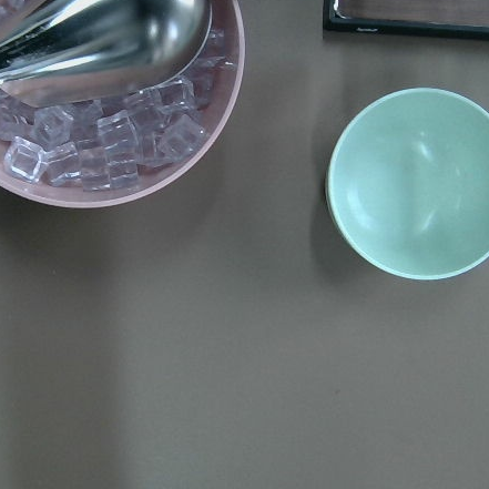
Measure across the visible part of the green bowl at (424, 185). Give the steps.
True span: about 13.6 cm
Opposite edges: (381, 269), (467, 99)
Apparent span = sqrt((467 - 381)^2 + (269 - 99)^2) = 191 px
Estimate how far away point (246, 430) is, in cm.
40.4
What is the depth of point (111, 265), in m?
0.407
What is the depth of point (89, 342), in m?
0.404
